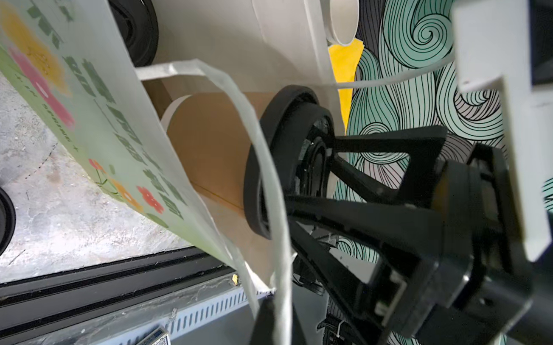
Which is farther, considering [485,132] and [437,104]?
[437,104]

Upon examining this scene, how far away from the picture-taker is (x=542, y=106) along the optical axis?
9.9 centimetres

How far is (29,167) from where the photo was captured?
27.6cm

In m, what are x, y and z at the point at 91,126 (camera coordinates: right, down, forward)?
(-0.097, -0.023, 0.148)

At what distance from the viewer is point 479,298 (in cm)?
10.2

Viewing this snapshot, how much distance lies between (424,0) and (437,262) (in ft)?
2.955

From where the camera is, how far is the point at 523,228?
107mm

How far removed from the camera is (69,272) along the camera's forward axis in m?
0.323

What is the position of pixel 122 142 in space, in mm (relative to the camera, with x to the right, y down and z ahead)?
(-74, -14, 135)

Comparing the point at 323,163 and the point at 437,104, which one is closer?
the point at 323,163

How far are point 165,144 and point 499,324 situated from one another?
13.2 cm

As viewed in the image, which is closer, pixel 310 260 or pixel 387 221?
pixel 387 221

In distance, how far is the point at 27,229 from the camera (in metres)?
0.284

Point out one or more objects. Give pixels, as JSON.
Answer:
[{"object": "brown takeout coffee cup", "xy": [211, 151]}]

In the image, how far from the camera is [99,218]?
1.105ft

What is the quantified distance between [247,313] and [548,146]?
1.874ft

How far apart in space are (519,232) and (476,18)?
7.7 centimetres

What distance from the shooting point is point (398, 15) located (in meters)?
0.811
